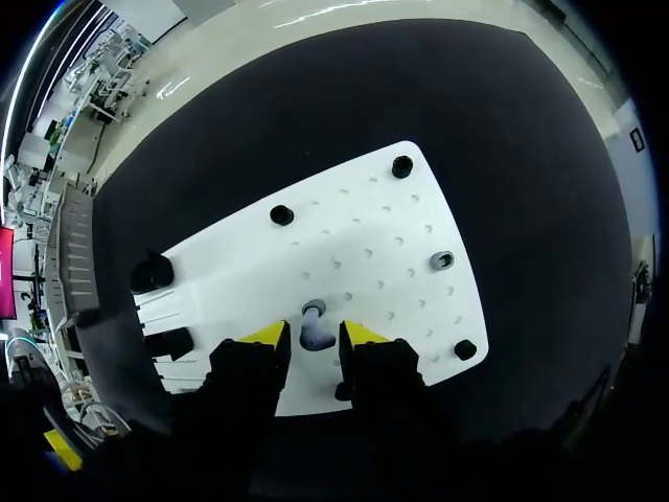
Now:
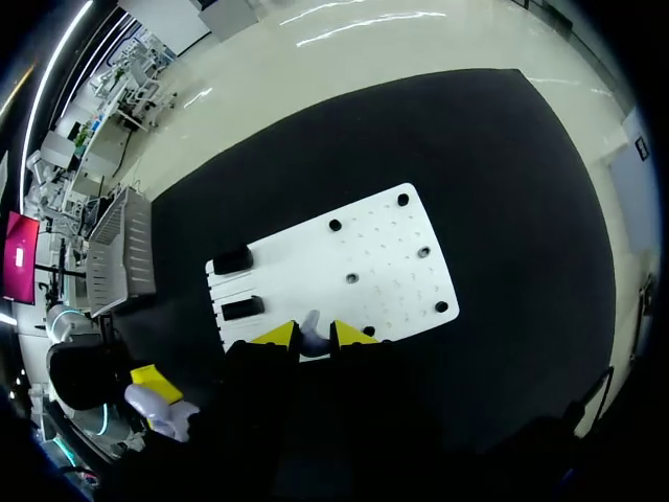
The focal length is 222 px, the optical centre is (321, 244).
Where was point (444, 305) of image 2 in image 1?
[470, 348]
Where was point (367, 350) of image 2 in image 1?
on the gripper
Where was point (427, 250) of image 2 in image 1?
[446, 258]
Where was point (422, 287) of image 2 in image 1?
[435, 319]
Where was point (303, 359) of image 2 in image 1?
hidden
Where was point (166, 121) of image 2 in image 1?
[138, 110]
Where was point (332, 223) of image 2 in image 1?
[277, 211]
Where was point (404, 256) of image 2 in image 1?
[405, 269]
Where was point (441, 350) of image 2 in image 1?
[455, 403]
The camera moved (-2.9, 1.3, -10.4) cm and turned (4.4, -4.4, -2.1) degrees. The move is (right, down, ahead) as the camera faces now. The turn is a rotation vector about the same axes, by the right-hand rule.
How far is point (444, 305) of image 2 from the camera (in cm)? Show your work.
In image 1: (470, 348)
Lens distortion: too large to triangulate
Estimated depth ≈ 19.8 cm
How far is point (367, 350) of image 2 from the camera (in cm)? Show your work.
In image 1: it moves with the camera, so can't triangulate
Estimated depth ≈ 8.4 cm
